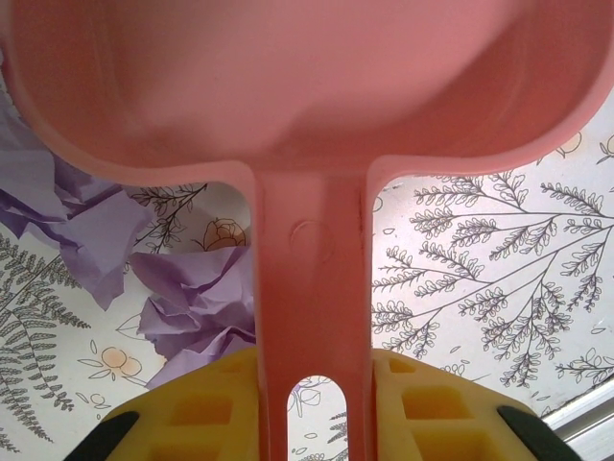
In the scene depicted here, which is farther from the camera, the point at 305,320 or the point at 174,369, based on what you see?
the point at 174,369

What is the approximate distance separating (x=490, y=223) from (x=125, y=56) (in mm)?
134

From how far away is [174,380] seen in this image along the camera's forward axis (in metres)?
0.08

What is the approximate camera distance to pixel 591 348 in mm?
154

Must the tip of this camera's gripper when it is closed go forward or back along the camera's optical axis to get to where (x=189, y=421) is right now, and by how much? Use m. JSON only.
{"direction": "back", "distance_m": 0.022}

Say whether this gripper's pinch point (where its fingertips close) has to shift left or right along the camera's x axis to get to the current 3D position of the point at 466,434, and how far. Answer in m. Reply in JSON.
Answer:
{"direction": "right", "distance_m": 0.023}

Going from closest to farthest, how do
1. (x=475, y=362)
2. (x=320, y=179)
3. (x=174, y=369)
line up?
(x=320, y=179)
(x=174, y=369)
(x=475, y=362)

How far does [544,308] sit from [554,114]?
96mm

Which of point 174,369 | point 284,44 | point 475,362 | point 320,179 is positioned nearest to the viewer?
point 320,179

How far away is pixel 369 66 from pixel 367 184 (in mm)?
55

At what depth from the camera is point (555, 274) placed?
14.4cm

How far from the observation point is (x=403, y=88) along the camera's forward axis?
0.368 feet

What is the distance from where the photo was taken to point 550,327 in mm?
151

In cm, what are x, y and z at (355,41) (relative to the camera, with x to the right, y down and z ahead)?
(1.3, -5.6, 11.0)

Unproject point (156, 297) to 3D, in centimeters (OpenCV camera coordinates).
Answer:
(-6.1, 2.6, 14.7)

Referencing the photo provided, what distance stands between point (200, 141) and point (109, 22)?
1.65 inches

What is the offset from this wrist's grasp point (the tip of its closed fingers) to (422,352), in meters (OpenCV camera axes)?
(0.045, 0.016, 0.062)

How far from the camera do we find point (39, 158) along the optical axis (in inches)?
5.07

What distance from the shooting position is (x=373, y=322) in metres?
0.15

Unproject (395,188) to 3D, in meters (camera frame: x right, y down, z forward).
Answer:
(0.031, -0.015, 0.134)

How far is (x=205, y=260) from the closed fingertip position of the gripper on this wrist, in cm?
6.2

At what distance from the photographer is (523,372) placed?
15.8cm

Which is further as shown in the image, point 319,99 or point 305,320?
point 319,99

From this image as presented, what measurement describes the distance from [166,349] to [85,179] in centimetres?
6.8

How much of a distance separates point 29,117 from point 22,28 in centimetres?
2.2

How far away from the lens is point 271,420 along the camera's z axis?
3.04 inches
